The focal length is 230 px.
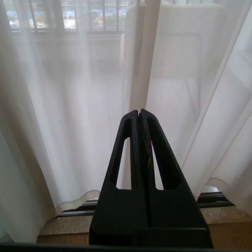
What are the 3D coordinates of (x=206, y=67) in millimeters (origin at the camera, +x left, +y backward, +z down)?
(-173, -493, -126)

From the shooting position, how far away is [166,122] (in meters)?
0.60

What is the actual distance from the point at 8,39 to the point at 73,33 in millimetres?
122

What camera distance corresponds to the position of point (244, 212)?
1.00m

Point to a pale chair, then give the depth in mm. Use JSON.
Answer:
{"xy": [185, 34], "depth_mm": 432}

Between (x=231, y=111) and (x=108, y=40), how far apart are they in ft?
1.26

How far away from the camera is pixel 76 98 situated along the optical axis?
532 millimetres

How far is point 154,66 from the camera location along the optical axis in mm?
471

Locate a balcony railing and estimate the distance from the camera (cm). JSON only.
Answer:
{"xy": [63, 14], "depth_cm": 39.9}

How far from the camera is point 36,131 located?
586 mm

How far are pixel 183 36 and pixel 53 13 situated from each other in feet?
0.79

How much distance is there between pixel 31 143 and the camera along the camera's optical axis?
60.4 cm

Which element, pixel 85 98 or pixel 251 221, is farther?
pixel 251 221

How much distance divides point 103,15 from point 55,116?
274 mm

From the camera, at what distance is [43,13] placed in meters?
0.39

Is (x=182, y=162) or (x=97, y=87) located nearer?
(x=97, y=87)

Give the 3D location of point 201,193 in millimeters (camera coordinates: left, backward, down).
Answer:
(-299, -909, 269)

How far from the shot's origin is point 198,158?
73.0cm

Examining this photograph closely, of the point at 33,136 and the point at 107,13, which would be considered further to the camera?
the point at 33,136
